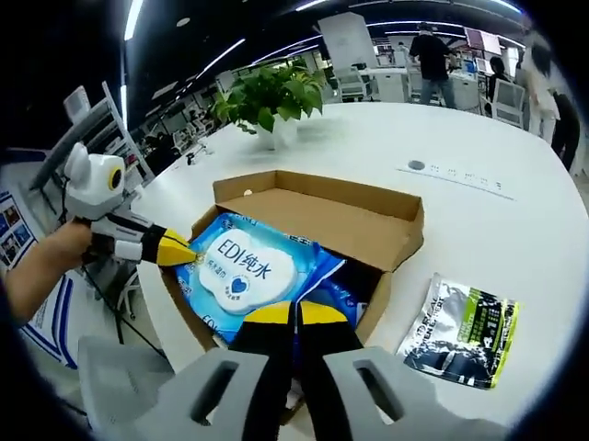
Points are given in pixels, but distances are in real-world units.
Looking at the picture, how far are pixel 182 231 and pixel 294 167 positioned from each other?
359 mm

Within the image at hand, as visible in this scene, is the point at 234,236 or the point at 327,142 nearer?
the point at 234,236

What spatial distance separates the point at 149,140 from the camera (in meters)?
4.279

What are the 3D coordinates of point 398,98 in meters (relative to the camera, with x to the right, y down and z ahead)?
(1.524, -1.746, 2.160)

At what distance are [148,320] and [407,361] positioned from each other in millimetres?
1974

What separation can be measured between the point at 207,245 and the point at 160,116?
7.036 metres

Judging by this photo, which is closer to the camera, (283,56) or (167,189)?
(167,189)

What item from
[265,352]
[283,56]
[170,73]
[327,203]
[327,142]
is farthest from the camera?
[283,56]

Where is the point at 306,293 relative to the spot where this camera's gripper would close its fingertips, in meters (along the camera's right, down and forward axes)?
(-0.003, 0.001, 0.008)

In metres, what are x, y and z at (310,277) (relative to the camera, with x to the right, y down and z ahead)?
(0.011, 0.045, 0.139)

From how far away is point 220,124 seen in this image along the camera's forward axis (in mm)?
4983

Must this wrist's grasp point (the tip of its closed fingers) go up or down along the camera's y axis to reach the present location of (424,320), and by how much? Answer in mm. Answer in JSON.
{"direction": "down", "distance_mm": 64}

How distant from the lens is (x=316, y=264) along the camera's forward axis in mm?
147

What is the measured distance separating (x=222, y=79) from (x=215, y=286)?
734.0cm

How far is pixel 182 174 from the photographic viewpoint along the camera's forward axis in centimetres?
92.4

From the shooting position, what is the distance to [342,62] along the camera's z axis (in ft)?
12.650

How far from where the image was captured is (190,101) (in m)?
5.033

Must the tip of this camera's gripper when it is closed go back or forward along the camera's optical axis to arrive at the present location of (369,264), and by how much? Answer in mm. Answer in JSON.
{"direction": "forward", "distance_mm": 26}

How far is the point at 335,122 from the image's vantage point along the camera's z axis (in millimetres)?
694

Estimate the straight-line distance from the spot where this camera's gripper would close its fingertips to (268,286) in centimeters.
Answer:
3.9

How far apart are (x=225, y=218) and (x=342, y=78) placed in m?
3.435

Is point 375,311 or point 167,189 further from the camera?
point 167,189

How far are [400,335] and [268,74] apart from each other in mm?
659

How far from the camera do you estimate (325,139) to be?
59.7 centimetres

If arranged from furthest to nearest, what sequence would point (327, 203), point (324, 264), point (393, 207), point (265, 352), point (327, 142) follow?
1. point (327, 142)
2. point (327, 203)
3. point (393, 207)
4. point (324, 264)
5. point (265, 352)

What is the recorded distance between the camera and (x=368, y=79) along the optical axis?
235.2 centimetres

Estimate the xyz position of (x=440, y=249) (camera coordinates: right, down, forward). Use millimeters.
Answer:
(207, 46, 217)
